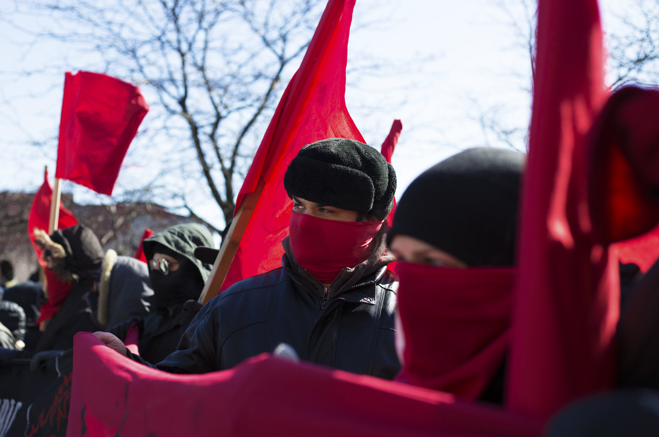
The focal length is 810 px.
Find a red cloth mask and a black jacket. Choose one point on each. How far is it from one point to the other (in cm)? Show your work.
Red cloth mask: pixel (454, 325), depth ≈ 107.7 cm
Black jacket: pixel (297, 321), depth ≈ 158.9 cm
Gap across the image ≈ 23.7 cm
Depth gap = 158.9 − 107.7 = 51.2 cm
Distance = √(gap across the image² + depth gap²) = √(23.7² + 51.2²) = 56.4 cm
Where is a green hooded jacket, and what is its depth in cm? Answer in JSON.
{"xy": [169, 324], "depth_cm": 221.7}
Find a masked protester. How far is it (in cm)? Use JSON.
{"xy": [313, 275], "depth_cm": 166.3}
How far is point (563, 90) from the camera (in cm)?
98.0
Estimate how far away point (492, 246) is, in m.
1.091
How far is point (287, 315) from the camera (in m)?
1.593
